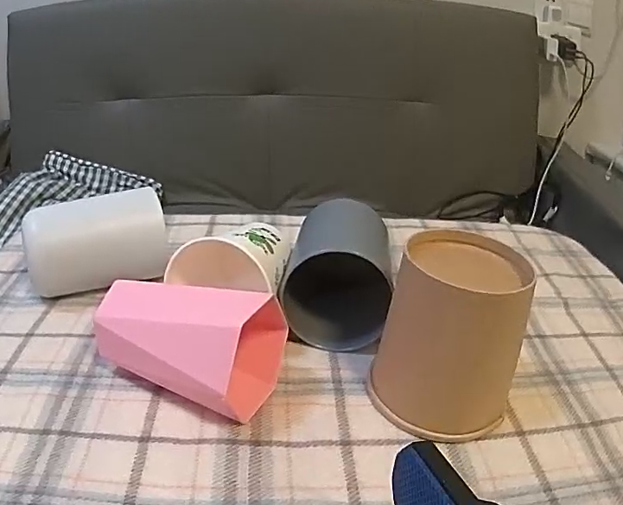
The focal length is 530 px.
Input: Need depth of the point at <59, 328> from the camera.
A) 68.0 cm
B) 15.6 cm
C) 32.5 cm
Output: C
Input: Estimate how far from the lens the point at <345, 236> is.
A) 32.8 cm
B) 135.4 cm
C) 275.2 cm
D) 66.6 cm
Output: A
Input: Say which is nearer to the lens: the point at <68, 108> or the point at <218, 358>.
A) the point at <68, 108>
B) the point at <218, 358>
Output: B
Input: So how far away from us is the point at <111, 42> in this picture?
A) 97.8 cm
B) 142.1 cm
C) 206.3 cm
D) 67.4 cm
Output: A
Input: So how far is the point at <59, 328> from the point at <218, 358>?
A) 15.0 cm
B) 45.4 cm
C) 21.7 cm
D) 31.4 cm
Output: A
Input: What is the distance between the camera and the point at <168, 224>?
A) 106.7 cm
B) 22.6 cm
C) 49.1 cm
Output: C
